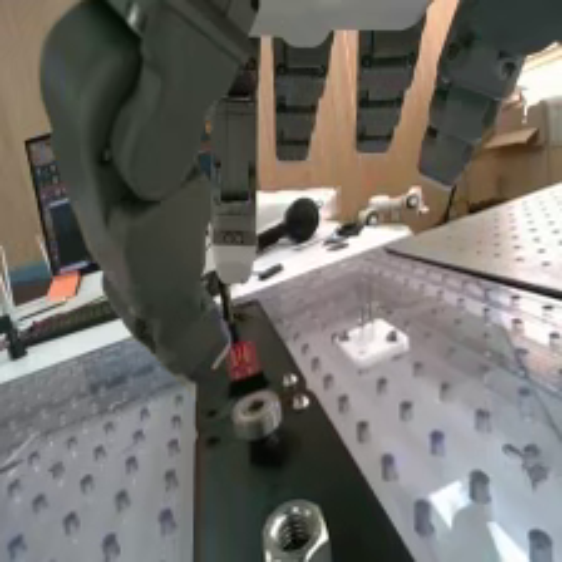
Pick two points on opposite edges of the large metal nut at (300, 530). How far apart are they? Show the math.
Real span ≈ 1.9 cm
Endpoints: (264, 530), (327, 530)
Span in the image = 327 - 264 = 63 px
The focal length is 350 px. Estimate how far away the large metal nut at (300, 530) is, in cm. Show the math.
Distance from the camera = focal length × real span / span in the image = 350 × 1.9 / 63 = 10.6 cm
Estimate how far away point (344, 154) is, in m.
2.63
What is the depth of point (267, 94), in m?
2.43
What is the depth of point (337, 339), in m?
0.25
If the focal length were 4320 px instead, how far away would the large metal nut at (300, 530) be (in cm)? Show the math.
Distance from the camera = focal length × real span / span in the image = 4320 × 1.9 / 63 = 130.3 cm
